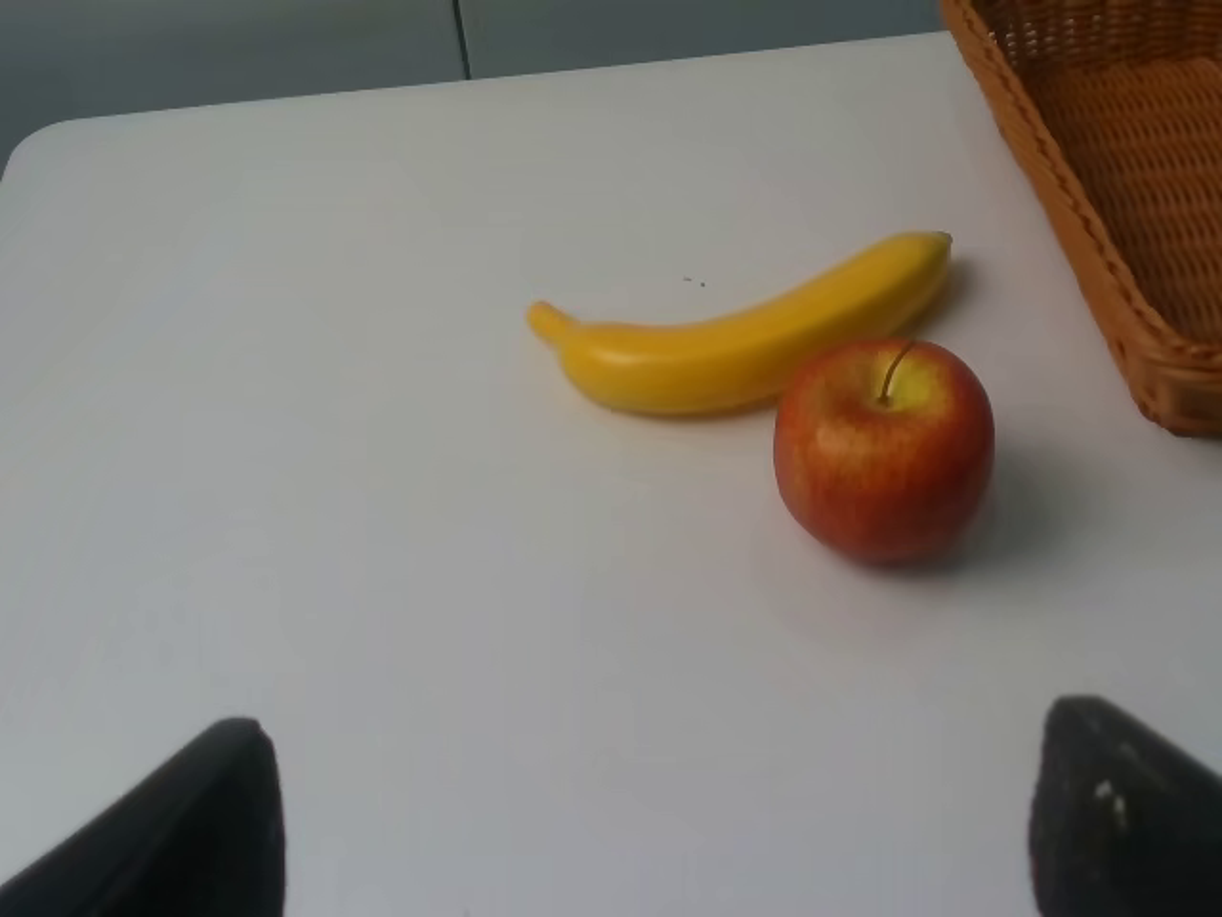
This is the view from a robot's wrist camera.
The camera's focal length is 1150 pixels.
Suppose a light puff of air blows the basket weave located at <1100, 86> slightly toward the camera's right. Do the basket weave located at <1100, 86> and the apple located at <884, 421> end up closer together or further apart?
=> Further apart
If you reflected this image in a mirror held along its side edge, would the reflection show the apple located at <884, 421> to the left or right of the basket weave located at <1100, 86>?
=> Right
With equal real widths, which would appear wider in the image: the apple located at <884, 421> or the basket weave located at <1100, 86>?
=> The apple
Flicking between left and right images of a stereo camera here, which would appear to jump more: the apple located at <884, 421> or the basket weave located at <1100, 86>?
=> The apple
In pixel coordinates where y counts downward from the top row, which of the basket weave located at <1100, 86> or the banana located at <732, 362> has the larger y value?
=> The banana
